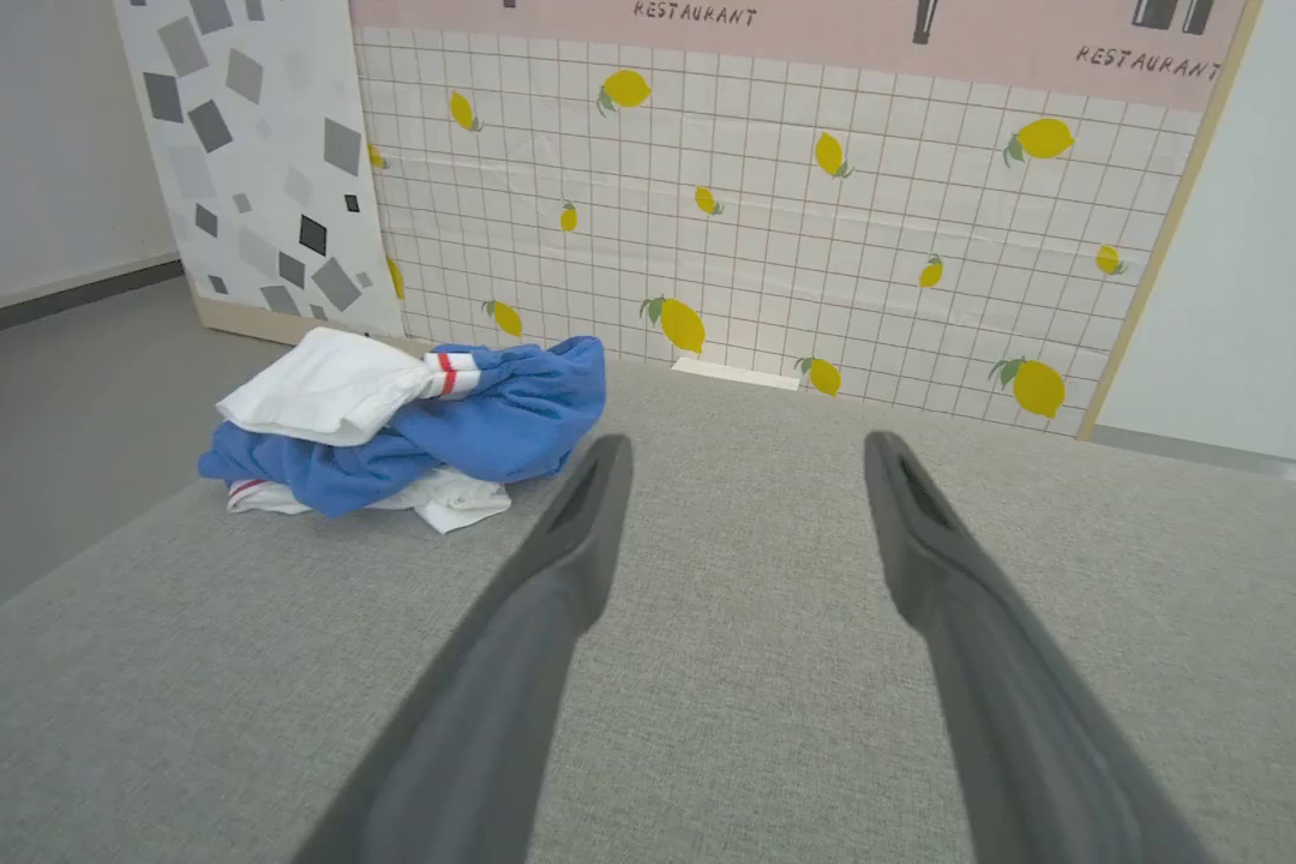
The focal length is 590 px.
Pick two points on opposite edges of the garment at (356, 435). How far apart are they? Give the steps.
Real size ≈ 22.4 cm
Edge pixels: (198, 466), (605, 389)
Size in pixels = √((605 - 198)² + (466 - 389)²) = 414 px
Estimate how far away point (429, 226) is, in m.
1.035
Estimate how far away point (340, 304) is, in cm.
116.9
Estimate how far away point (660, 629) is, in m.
0.253
